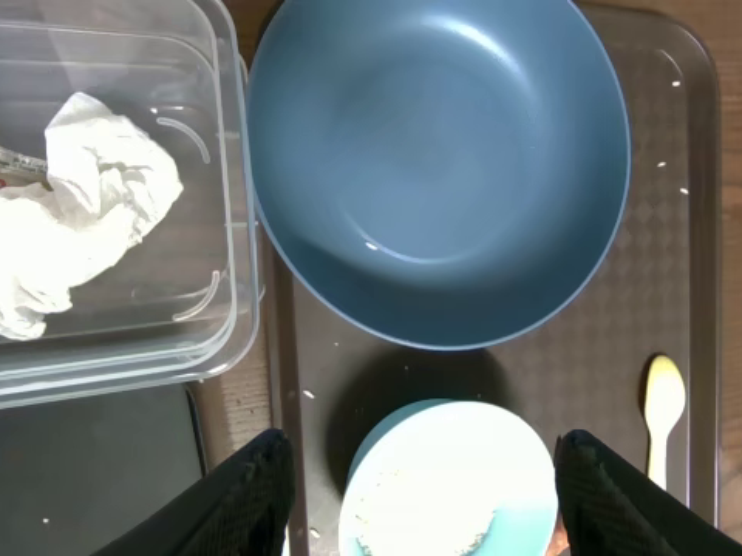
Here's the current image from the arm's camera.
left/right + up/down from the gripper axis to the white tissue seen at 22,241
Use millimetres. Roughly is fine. 148 to the left, 4 up
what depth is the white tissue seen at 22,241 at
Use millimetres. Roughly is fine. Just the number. 184
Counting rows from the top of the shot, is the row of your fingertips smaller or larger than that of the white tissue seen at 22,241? larger
